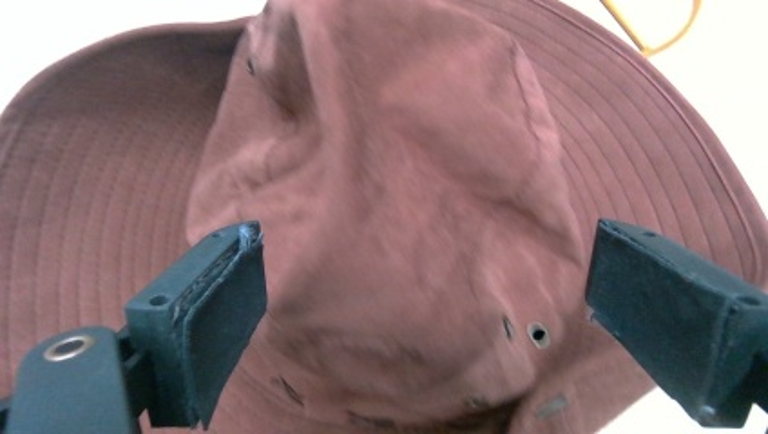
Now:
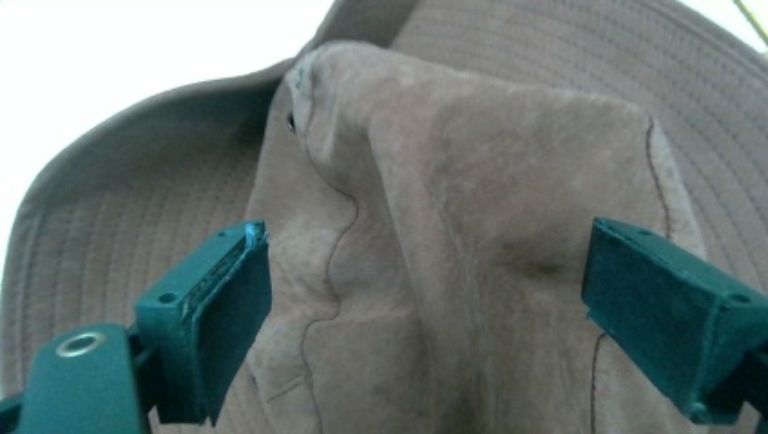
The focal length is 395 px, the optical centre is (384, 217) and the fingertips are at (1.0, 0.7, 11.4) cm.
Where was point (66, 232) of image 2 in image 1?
[41, 144]
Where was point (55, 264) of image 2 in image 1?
[26, 171]
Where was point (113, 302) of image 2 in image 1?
[75, 217]
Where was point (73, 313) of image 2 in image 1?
[36, 218]
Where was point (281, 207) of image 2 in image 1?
[237, 138]
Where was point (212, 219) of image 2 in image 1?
[176, 160]
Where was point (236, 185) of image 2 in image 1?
[199, 134]
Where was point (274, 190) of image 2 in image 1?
[232, 124]
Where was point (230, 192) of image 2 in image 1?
[194, 139]
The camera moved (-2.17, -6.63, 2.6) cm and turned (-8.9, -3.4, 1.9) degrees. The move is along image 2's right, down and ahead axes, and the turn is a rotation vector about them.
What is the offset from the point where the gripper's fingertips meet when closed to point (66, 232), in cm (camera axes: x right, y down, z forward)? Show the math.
In image 1: (41, 144)
Lens distortion: small
Corrected for the turn = (41, 144) rotated by (8.9, 3.4, -1.9) degrees = (65, 95)
Shift in y = 95 - 232 = -137 px
Pixels from centre = 95 - 217 = -122 px
Depth = (focal length × move down - pixels from centre × move ahead) / shift = (395 × (-6.63) - (-122) × 2.6) / (-137) = (-2618.85 - (-317.2)) / (-137) = -2301.65 / (-137) = 16.8 cm
Right of the camera ≈ -13.7 cm
Down from the camera ≈ 0.6 cm
Offset = (right, down, depth) - fingertips = (-13.7, 0.6, 16.8) - (1.0, 0.7, 11.4) = (-14.7, -0.1, 5.4) cm
Between the fingers? no
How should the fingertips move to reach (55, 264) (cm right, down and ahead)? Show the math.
In image 1: (26, 171)
Lens distortion: small
Corrected for the turn = (26, 171) rotated by (8.9, 3.4, -1.9) degrees = (55, 123)
Shift in y = 123 - 264 = -141 px
Pixels from centre = 123 - 217 = -94 px
Depth = (focal length × move down - pixels from centre × move ahead) / shift = (395 × (-6.63) - (-94) × 2.6) / (-141) = (-2618.85 - (-244.4)) / (-141) = -2374.45 / (-141) = 16.8 cm
Right of the camera ≈ -14.2 cm
Down from the camera ≈ 2.1 cm
Offset = (right, down, depth) - fingertips = (-14.2, 2.1, 16.8) - (1.0, 0.7, 11.4) = (-15.2, 1.4, 5.4) cm
Between the fingers? no
